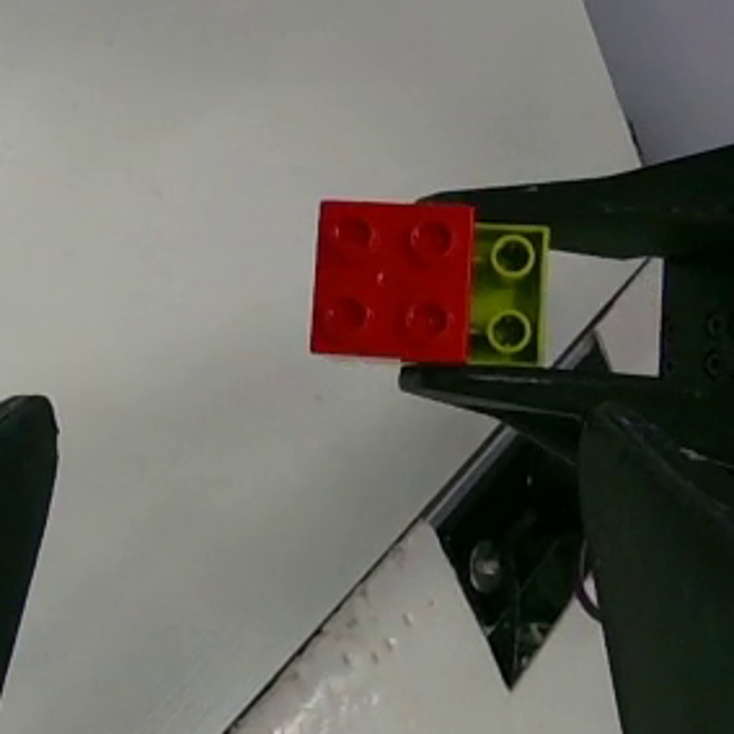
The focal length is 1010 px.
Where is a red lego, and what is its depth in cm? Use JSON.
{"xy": [394, 262], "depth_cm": 20.1}
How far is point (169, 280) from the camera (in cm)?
44.9
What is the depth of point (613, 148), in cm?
73.1
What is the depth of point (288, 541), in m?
0.483
